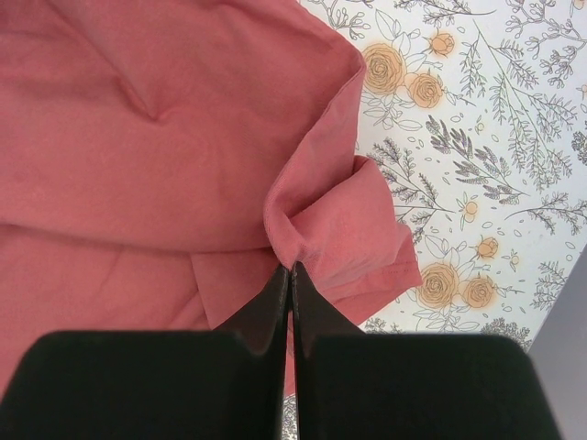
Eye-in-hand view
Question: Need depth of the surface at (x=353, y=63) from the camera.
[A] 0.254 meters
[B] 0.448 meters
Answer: [A]

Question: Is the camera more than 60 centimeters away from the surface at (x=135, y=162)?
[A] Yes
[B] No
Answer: [B]

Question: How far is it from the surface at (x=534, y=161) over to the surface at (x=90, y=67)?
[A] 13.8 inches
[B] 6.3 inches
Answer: [A]

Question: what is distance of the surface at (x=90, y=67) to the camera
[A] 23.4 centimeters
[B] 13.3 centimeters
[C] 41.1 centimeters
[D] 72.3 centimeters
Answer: [A]

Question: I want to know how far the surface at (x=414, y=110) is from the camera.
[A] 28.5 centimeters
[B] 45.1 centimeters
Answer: [A]

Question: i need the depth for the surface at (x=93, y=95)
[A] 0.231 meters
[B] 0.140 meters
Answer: [A]

